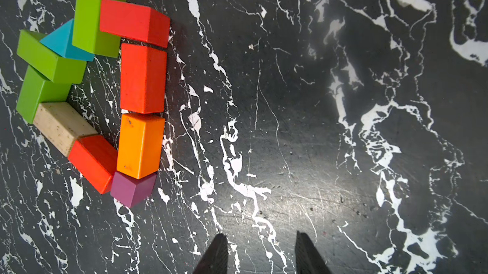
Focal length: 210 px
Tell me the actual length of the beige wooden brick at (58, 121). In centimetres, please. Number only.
5.9
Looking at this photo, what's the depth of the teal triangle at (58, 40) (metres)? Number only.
0.211
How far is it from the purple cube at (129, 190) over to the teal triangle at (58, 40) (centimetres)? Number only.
16.2
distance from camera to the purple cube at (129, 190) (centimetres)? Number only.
21.5
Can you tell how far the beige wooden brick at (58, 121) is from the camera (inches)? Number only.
9.1
